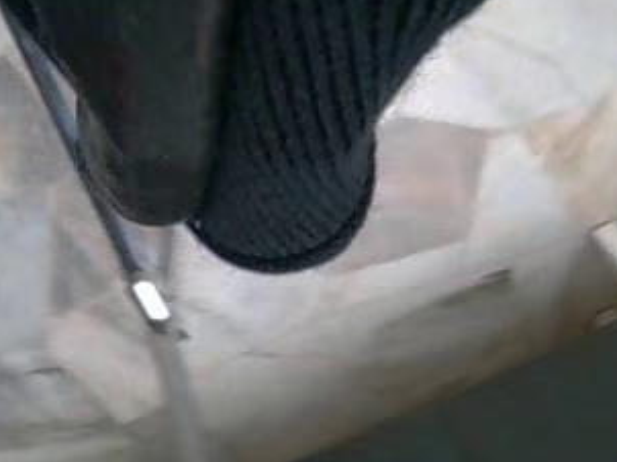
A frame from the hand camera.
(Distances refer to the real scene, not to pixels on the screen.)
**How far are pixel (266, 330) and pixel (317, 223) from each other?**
107 centimeters

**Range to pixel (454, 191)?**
110 centimeters

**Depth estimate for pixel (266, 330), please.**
115 centimeters

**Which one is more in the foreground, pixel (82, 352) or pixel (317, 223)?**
pixel (317, 223)

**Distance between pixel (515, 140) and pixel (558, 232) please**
21 centimeters

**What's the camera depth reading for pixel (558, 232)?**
122 centimeters

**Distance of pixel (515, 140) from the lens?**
108 centimeters

